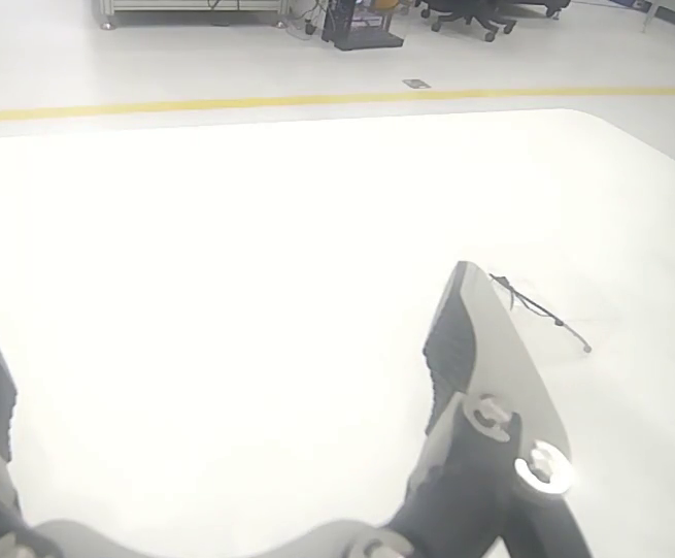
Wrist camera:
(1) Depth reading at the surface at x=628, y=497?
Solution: That's 36.1 centimeters.
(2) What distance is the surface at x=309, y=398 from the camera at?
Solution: I'd estimate 35.1 centimeters.
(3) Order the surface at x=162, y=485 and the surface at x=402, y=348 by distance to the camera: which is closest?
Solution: The surface at x=162, y=485 is closer to the camera.
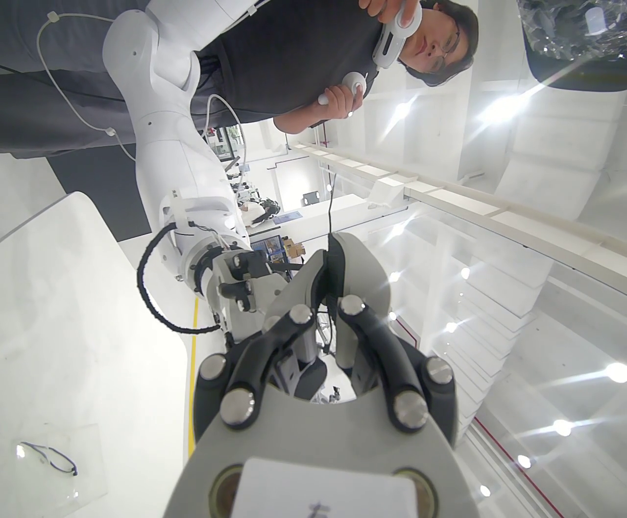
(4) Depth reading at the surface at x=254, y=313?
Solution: That's 18.6 centimeters.
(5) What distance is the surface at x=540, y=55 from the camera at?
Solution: I'd estimate 28.8 centimeters.
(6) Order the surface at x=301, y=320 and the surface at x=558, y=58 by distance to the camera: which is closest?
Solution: The surface at x=301, y=320 is closer to the camera.
